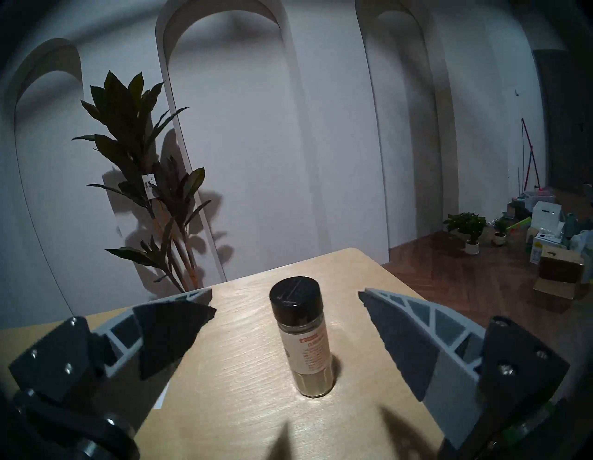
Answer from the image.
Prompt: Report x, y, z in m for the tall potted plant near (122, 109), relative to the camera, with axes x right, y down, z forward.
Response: -0.759, -0.534, 0.877

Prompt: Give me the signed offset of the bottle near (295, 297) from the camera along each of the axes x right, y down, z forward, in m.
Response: 0.003, 0.053, 0.172

